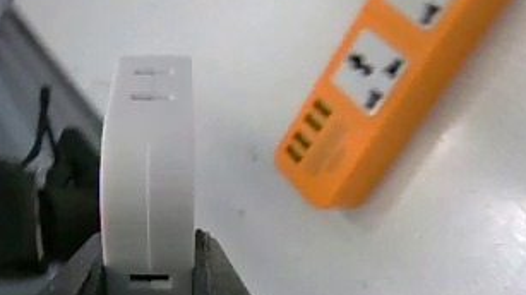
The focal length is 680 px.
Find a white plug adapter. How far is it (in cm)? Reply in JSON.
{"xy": [148, 151], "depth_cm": 11.9}
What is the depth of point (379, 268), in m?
0.372
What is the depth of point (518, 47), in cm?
31.5
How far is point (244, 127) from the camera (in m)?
0.456
